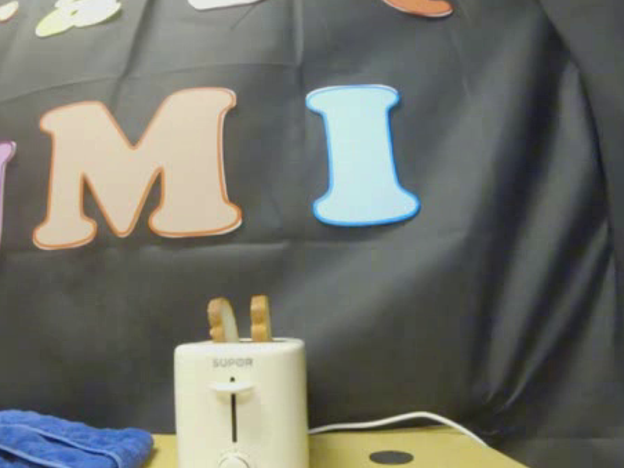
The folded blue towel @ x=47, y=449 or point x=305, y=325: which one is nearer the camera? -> The folded blue towel @ x=47, y=449
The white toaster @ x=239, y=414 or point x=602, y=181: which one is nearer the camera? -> The white toaster @ x=239, y=414
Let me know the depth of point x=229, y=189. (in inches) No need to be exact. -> About 29 in
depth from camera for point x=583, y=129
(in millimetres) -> About 679 mm
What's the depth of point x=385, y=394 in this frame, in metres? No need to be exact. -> About 0.65 m
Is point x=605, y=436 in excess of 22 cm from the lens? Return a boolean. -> True
